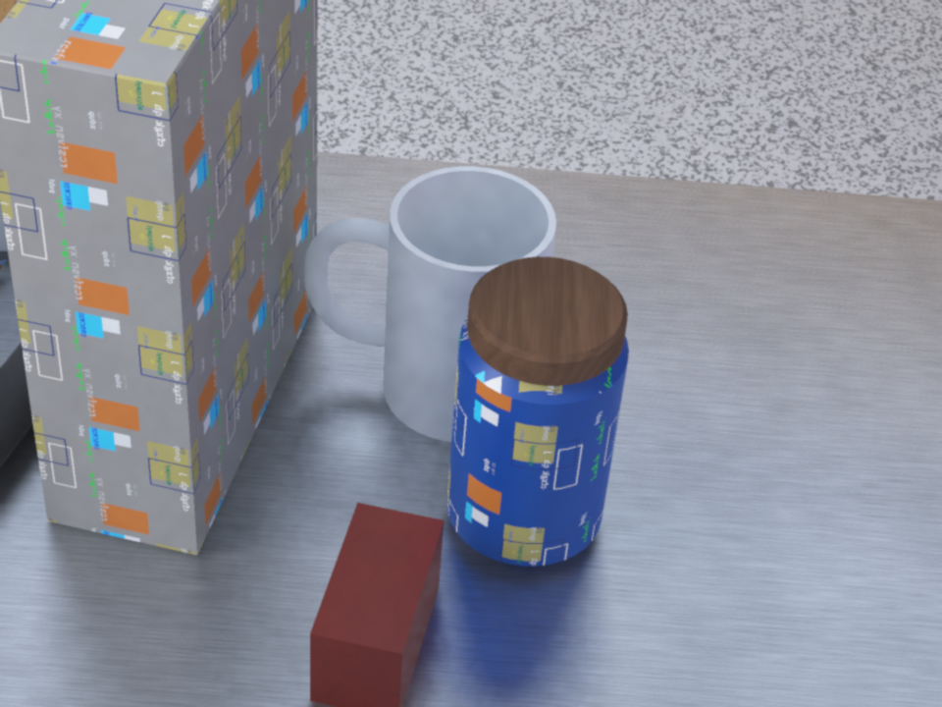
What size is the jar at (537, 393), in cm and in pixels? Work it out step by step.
Actual size ≈ 12.4 cm
Edge pixels: (516, 565), (555, 258)
Apparent size = √((555 − 516)² + (565 − 258)²) = 309 px
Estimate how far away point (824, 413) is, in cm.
80.4
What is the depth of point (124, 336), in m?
0.650
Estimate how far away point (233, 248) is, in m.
0.683
